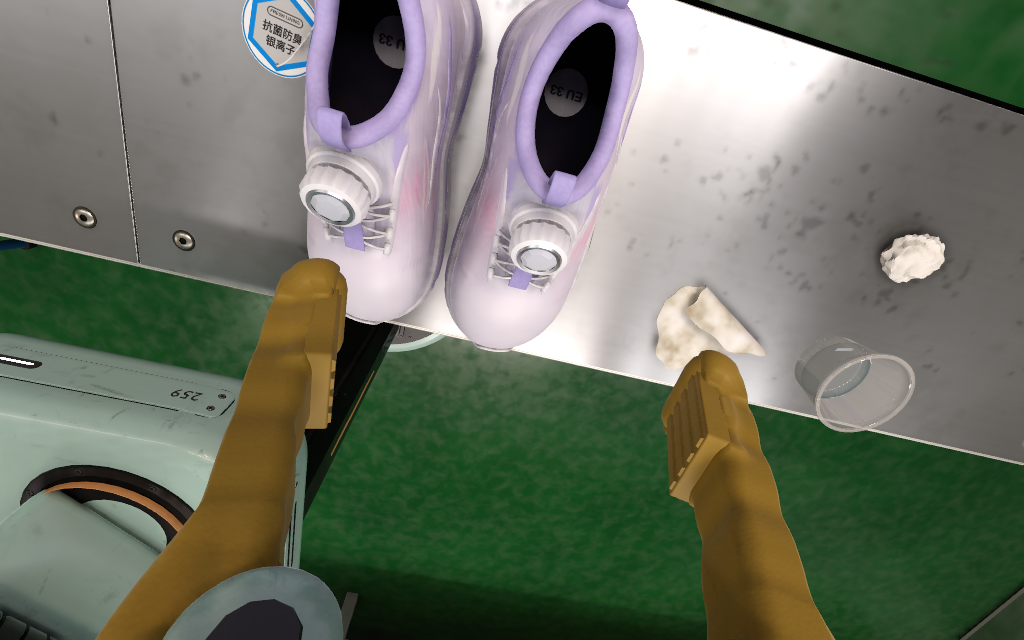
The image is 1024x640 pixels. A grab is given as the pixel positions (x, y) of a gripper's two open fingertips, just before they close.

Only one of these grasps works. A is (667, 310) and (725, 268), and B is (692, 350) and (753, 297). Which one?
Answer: B

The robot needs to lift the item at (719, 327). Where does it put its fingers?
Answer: [[699, 343], [747, 308]]

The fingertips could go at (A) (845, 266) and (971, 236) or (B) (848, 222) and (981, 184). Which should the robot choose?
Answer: A

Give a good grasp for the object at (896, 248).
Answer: [[878, 290], [933, 217]]

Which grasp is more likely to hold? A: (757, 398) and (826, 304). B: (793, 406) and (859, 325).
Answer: B

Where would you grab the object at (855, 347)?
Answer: [[790, 409], [887, 332]]

